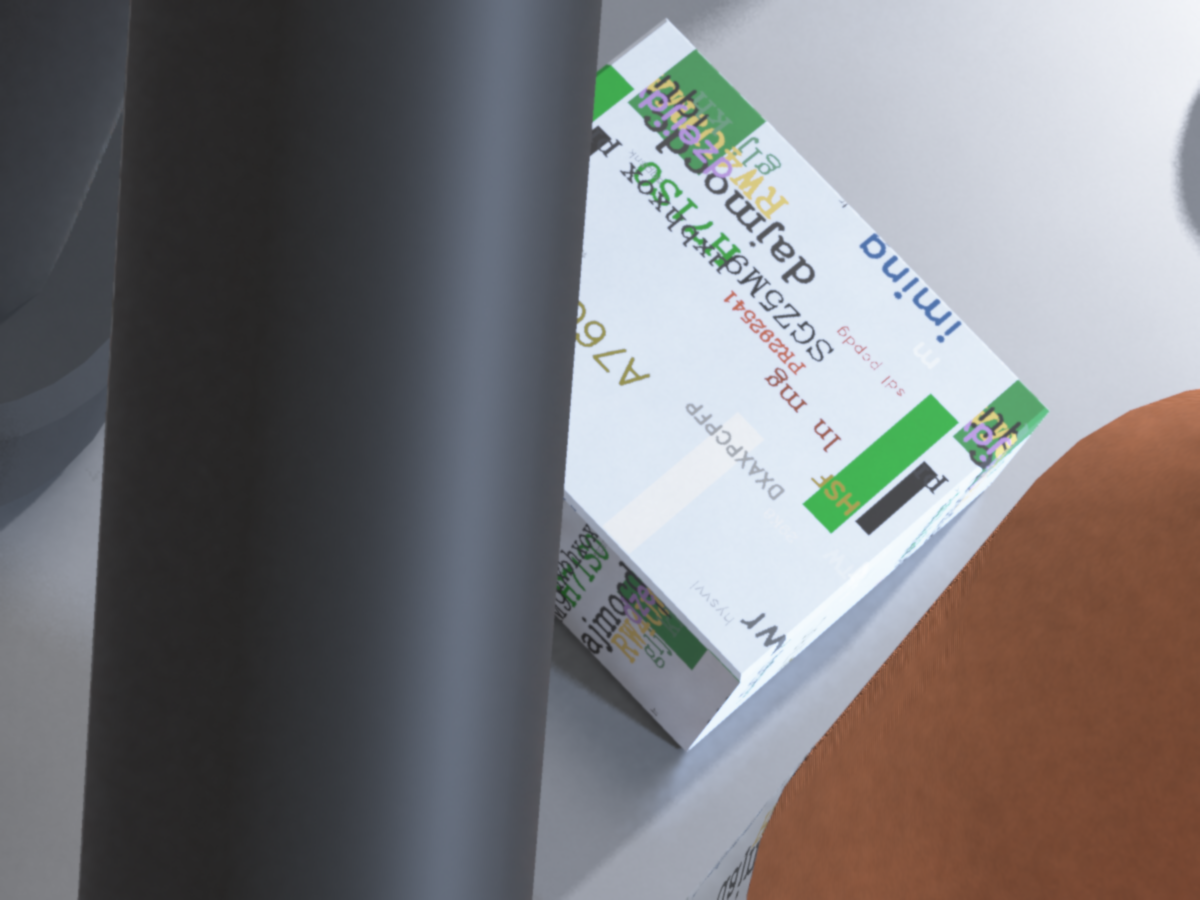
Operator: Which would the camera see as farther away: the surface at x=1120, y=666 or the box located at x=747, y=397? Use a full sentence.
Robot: Between the surface at x=1120, y=666 and the box located at x=747, y=397, the more distant from the lens is the box located at x=747, y=397.
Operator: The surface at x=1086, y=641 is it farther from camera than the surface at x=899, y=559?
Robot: No.
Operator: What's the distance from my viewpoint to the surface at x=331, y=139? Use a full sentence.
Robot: The surface at x=331, y=139 sits 50.1 cm from the camera.
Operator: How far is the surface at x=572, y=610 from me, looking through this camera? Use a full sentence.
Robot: The scene depth at the surface at x=572, y=610 is 82.4 cm.
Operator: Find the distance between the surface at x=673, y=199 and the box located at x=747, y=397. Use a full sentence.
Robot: A string stretched from the surface at x=673, y=199 to the box located at x=747, y=397 would measure 3.5 cm.
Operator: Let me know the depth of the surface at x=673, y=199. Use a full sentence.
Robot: The surface at x=673, y=199 is at a depth of 83.3 cm.
